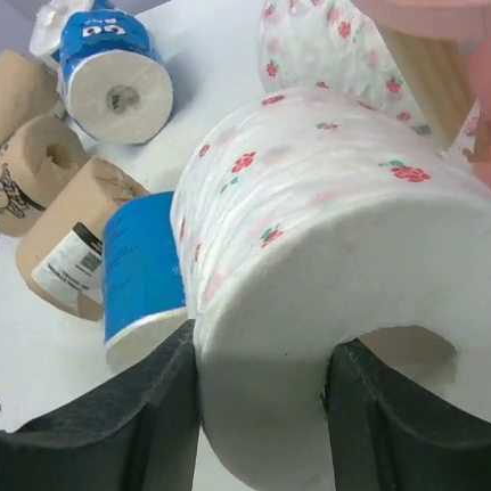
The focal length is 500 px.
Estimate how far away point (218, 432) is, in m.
0.127
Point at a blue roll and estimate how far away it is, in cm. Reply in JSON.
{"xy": [145, 313], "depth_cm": 30.3}
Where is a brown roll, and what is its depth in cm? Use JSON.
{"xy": [62, 245], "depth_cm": 41.7}
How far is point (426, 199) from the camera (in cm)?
10.9
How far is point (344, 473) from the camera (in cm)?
9.9
